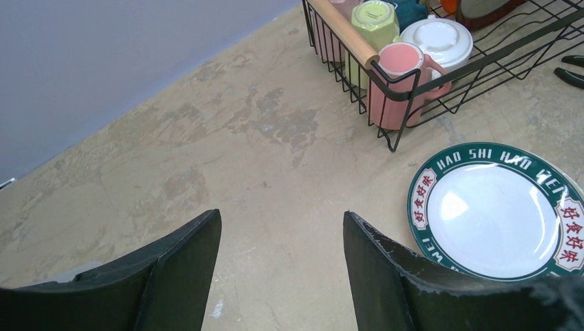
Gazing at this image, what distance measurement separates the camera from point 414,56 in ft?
1.210

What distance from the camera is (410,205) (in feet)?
1.274

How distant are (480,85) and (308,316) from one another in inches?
17.42

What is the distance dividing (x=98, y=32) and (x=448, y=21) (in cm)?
58.1

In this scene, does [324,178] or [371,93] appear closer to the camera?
[371,93]

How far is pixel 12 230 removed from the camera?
0.546 metres

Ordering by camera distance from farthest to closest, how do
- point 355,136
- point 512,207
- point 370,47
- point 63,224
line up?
point 63,224
point 355,136
point 512,207
point 370,47

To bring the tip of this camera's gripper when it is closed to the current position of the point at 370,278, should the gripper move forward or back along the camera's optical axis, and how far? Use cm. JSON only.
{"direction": "back", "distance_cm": 5.5}

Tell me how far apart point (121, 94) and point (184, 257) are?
0.630 m

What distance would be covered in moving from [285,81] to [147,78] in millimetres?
293

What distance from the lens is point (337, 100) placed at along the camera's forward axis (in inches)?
20.65

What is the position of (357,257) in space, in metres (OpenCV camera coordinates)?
(0.023, 0.034, 0.112)

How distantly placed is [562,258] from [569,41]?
1.200 ft

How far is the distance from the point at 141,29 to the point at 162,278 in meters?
0.594

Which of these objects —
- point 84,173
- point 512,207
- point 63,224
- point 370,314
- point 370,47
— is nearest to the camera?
point 370,314

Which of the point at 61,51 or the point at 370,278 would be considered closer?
the point at 370,278

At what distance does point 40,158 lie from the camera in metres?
0.612

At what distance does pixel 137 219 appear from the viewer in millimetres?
502

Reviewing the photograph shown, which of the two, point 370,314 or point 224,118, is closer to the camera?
point 370,314

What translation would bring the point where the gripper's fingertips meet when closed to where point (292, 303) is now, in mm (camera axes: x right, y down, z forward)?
(3, 157, 247)

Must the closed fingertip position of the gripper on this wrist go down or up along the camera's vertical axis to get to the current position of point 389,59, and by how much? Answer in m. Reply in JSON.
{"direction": "up", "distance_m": 0.160}

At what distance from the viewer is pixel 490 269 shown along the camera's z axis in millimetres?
351

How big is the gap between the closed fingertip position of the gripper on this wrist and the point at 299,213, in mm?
303

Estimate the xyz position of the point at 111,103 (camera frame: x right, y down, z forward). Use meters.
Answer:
(-0.380, -0.132, 0.610)

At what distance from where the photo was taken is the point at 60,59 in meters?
0.510

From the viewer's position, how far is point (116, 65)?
563 millimetres

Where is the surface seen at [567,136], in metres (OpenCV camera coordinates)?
(0.384, -0.042, 0.416)
